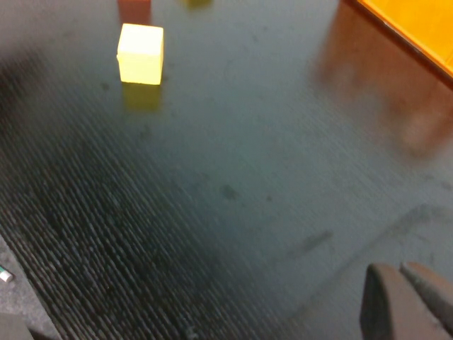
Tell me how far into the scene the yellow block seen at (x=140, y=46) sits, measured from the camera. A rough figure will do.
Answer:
Around 361 mm.
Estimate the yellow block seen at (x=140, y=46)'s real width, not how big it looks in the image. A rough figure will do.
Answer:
Around 37 mm.
